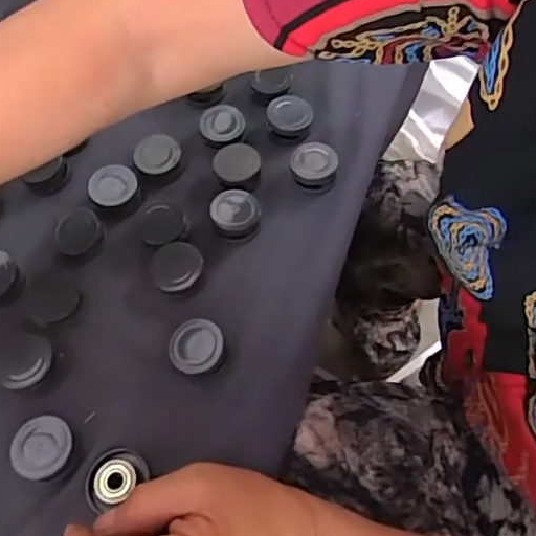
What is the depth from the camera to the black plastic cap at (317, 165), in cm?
43.4
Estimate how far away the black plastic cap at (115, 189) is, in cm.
42.7
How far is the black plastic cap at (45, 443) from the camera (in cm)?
33.8
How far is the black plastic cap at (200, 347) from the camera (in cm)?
36.6
